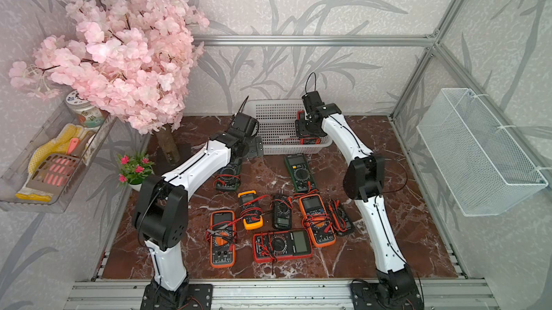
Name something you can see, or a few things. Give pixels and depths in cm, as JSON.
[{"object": "pink cherry blossom tree", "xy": [130, 52], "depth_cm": 53.3}, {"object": "small yellow multimeter", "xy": [254, 220], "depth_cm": 85.7}, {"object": "patterned round tin", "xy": [94, 118], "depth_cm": 73.7}]
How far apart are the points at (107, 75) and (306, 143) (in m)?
0.71
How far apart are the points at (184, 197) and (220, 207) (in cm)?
47.8
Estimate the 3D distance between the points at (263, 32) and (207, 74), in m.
0.30
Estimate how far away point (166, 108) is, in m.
0.69
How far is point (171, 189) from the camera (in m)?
0.51
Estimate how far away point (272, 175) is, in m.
1.02
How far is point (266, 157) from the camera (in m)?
1.08
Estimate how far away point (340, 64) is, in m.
1.07
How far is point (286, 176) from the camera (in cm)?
102.6
